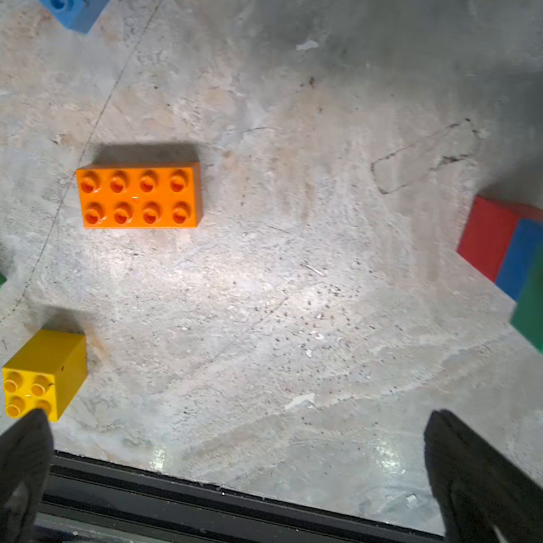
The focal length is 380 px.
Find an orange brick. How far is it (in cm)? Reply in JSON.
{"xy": [138, 194], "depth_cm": 20.1}
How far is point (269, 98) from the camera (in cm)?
20.0
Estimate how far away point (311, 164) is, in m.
0.208
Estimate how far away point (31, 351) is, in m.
0.231
